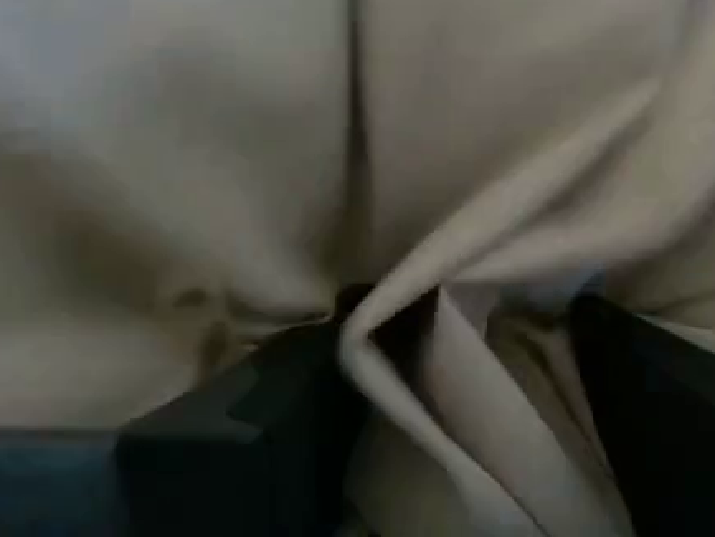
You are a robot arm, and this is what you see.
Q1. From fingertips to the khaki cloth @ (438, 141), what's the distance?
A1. 0.039 m

